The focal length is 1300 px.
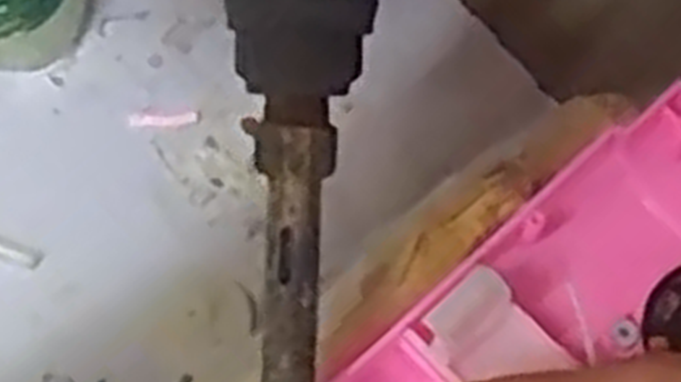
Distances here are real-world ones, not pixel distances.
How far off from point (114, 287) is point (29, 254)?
0.064 ft

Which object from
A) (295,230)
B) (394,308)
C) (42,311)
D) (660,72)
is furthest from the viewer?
(660,72)

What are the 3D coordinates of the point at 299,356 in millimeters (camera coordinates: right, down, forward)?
(-6, 26, 202)

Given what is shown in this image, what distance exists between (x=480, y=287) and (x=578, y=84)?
157mm

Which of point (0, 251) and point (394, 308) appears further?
point (0, 251)

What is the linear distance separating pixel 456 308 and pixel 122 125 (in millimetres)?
106

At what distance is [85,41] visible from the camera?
299mm

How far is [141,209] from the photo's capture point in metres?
0.28

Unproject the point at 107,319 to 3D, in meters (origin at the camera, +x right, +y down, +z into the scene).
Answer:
(-0.049, 0.027, 0.274)

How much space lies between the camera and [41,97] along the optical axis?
0.29m

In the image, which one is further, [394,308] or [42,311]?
[42,311]

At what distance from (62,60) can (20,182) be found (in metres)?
0.03

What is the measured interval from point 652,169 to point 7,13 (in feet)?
0.47

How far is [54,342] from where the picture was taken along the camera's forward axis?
0.891ft

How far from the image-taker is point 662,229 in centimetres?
24.5

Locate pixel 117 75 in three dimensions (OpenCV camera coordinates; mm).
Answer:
(-51, -27, 297)

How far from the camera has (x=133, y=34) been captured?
0.30m

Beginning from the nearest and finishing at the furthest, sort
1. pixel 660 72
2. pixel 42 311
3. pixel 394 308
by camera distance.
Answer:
1. pixel 394 308
2. pixel 42 311
3. pixel 660 72

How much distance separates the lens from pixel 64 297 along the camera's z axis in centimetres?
27.6

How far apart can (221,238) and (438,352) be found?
74 mm

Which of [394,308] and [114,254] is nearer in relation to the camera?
[394,308]

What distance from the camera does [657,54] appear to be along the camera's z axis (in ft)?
1.20

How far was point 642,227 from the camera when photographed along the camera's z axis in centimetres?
24.6
